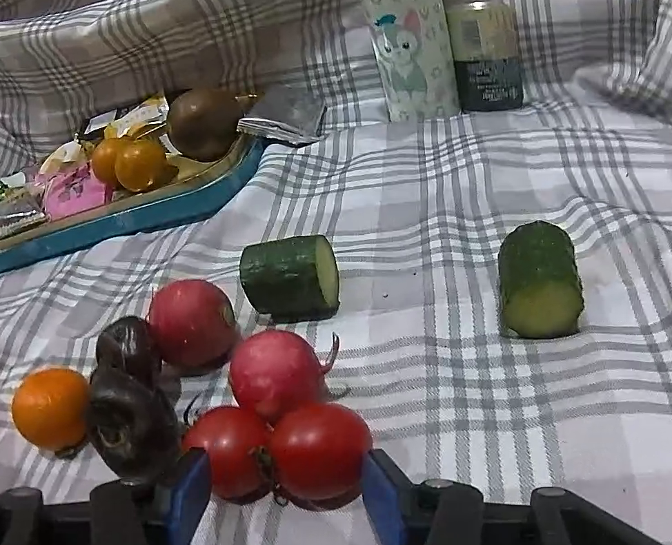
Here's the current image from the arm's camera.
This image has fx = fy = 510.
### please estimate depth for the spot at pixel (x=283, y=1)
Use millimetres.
437 mm

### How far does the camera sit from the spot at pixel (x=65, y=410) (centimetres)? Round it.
20 cm

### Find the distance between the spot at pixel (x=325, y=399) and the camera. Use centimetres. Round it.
20 cm

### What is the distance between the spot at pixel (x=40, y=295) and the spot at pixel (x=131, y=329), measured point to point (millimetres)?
147 mm

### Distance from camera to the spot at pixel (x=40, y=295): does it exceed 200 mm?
Yes

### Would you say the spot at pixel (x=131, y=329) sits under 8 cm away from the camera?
No

